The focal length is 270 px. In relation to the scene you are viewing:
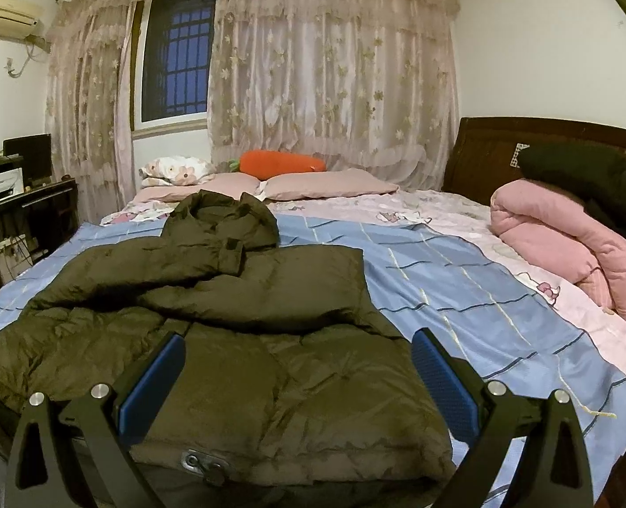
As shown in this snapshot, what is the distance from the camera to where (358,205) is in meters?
1.132

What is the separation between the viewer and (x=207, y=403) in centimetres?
20.6

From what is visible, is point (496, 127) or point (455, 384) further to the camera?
point (496, 127)

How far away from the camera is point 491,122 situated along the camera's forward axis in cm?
127.1

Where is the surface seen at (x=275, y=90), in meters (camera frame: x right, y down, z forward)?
(-0.211, -0.967, 1.391)

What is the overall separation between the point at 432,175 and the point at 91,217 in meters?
2.361

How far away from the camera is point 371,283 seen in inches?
19.42

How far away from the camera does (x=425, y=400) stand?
0.679 feet

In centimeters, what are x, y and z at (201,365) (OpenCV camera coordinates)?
(-11.9, 12.1, 25.8)

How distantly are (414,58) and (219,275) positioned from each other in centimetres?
185.2

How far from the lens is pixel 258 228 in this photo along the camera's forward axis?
23.52 inches

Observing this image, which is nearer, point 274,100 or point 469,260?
point 469,260

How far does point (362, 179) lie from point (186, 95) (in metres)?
1.268

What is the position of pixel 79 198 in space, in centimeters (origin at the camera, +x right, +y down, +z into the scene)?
(-163.6, -40.0, 135.7)

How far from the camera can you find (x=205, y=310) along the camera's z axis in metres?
0.331

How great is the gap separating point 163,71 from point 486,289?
2.085 meters

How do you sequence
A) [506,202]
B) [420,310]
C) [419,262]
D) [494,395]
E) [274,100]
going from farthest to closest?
[274,100] > [506,202] > [419,262] > [420,310] > [494,395]

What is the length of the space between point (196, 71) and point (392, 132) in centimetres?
135.5

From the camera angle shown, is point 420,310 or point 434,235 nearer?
point 420,310

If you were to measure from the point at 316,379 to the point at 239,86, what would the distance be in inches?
63.89

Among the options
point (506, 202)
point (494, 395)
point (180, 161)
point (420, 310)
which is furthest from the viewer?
point (180, 161)

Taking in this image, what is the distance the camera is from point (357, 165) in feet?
5.329

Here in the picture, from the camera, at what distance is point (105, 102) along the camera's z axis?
1.148m
